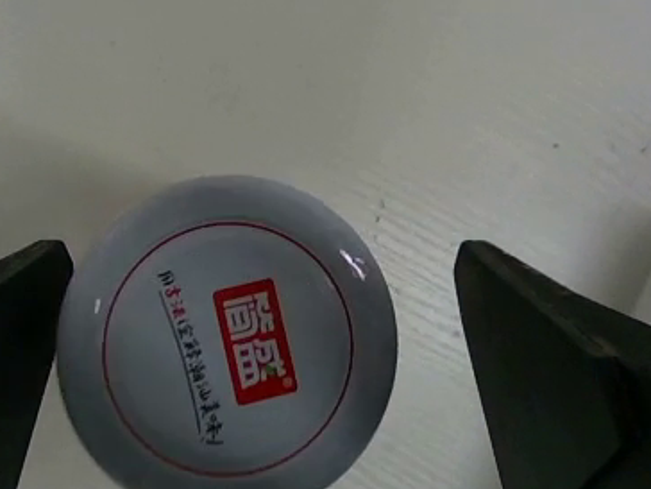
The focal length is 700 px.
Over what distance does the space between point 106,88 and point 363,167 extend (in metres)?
0.09

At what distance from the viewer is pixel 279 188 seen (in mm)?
131

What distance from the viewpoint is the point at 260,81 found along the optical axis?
0.730 feet

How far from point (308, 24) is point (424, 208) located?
2.82 inches

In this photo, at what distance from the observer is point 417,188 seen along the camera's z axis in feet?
0.76

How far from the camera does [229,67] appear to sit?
0.22m

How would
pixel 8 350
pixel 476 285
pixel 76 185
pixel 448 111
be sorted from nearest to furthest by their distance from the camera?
pixel 8 350 < pixel 476 285 < pixel 76 185 < pixel 448 111

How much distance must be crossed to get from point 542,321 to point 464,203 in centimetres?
13.3

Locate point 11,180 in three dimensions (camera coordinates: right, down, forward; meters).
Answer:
(-0.097, -0.020, 0.209)

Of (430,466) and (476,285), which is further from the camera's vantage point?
(430,466)

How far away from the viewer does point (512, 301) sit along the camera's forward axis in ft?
0.39

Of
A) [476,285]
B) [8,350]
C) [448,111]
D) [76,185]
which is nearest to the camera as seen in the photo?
[8,350]

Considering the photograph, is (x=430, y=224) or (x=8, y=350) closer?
(x=8, y=350)

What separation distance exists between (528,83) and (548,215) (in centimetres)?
4.5

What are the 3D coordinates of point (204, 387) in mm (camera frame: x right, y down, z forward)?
(-22, 25, 126)

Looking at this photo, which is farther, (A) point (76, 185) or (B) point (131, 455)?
(A) point (76, 185)

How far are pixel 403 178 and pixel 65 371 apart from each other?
5.36 inches

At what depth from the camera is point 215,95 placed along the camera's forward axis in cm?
22.0

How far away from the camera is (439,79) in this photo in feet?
0.76

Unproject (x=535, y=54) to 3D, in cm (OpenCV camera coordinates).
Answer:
(7.2, -6.5, 23.8)

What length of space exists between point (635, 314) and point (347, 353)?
146mm

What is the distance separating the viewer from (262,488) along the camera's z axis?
5.06 inches

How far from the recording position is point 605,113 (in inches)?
9.53
